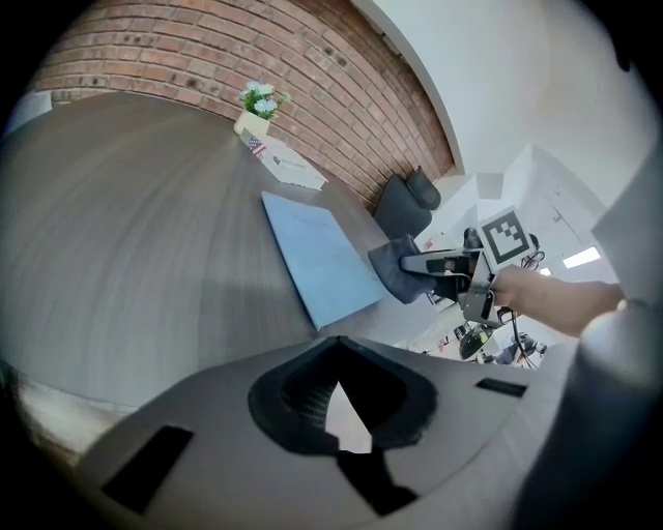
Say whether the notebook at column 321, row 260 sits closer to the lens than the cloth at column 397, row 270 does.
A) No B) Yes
B)
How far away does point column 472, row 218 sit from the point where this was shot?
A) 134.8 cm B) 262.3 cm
A)
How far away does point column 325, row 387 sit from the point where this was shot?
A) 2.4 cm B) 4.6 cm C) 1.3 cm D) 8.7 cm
D)
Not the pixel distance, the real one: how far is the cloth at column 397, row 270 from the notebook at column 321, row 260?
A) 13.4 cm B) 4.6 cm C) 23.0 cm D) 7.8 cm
A)
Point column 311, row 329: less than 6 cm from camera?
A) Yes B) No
B)
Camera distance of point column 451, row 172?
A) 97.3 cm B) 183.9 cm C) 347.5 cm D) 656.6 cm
A)
